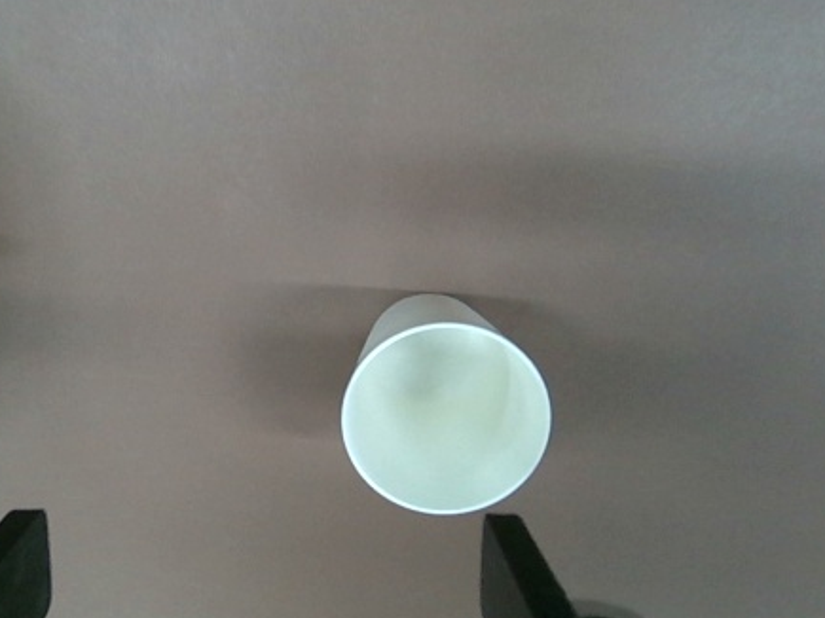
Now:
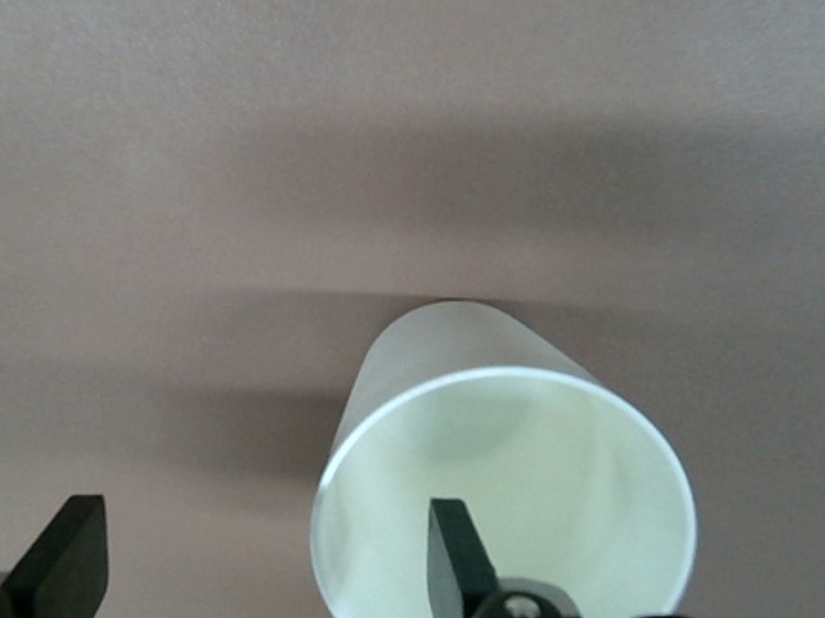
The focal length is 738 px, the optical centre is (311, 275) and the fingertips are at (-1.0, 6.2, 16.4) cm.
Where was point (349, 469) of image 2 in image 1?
[360, 390]
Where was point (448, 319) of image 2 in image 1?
[424, 302]
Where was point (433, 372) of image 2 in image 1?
[407, 326]
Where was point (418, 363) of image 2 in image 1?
[400, 324]
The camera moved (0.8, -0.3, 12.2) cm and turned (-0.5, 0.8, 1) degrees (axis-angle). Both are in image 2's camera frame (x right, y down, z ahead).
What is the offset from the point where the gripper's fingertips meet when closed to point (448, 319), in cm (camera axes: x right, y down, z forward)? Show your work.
Same point in image 1: (424, 302)
Lens distortion: small
Without the rotation = (424, 302) rotated by (0.5, -0.8, -1) degrees = (414, 294)
Disparity in x = 414 − 448 = -34 px
Pixels from centre = 414 − 311 = 103 px
Depth = (focal length × move right − pixels from centre × move ahead) / disparity = (738 × 0.8 − 103 × 12.2) / (-34) = (590.4 − 1256.6) / (-34) = -666.2 / (-34) = 19.6 cm
Right of the camera = (x − centre x) × depth / focal length = (448 − 311) × 19.6 / 738 = 3.6 cm
Down from the camera = (y − centre y) × depth / focal length = (319 − 275) × 19.6 / 738 = 1.2 cm
Offset = (right, down, depth) − fingertips = (3.6, 1.2, 19.6) − (-1.0, 6.2, 16.4) = (4.6, -5.0, 3.2) cm
Between the fingers? no
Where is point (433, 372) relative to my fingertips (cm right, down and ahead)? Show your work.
Same point in image 1: (407, 326)
Lens distortion: small
Without the rotation = (407, 326) rotated by (0.5, -0.8, -1) degrees = (397, 318)
Disparity in y = 318 − 372 = -54 px
Pixels from centre = 318 − 275 = 43 px
Depth = (focal length × move down − pixels from centre × move ahead) / disparity = (738 × (-0.3) − 43 × 12.2) / (-54) = (-221.4 − 524.6) / (-54) = -746 / (-54) = 13.8 cm
Right of the camera = (x − centre x) × depth / focal length = (433 − 311) × 13.8 / 738 = 2.3 cm
Down from the camera = (y − centre y) × depth / focal length = (372 − 275) × 13.8 / 738 = 1.8 cm
Offset = (right, down, depth) − fingertips = (2.3, 1.8, 13.8) − (-1.0, 6.2, 16.4) = (3.3, -4.4, -2.6) cm
Between the fingers? no
